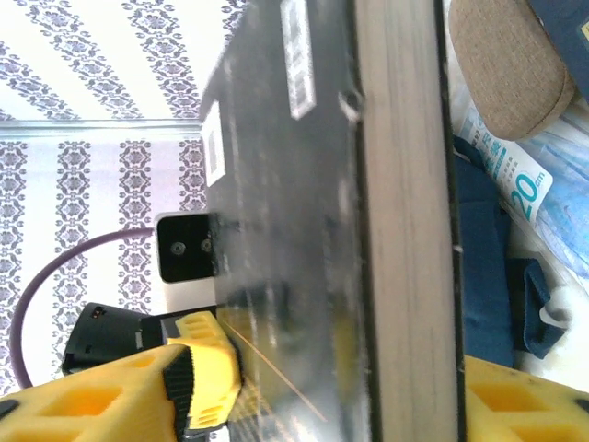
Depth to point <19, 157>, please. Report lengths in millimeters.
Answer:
Depth: 796 mm.
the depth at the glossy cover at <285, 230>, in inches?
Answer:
3.0 in from the camera.
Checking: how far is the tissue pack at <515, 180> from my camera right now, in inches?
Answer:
The tissue pack at <515, 180> sits about 10.8 in away.
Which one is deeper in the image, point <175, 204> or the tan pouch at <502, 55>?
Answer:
Point <175, 204> is the farther one.
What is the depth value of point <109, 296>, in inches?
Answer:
Around 30.5 in.
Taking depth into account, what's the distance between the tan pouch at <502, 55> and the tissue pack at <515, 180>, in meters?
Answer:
I get 0.091 m.
